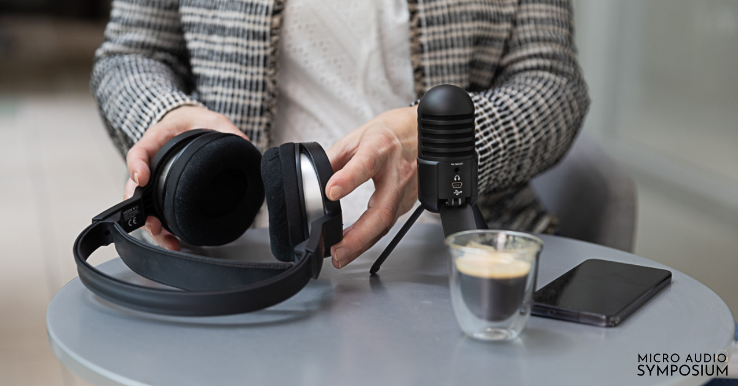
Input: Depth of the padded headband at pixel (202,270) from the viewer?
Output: The depth is 76.5 centimetres.
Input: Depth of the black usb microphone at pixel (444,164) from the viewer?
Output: The depth is 80.9 centimetres.
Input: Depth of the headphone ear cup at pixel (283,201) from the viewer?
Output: The depth is 82.7 centimetres.
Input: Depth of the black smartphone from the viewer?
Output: The depth is 79.5 centimetres.
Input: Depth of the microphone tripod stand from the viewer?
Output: The depth is 81.6 centimetres.
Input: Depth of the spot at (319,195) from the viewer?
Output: The depth is 81.1 centimetres.
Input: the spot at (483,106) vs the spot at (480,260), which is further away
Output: The spot at (483,106).
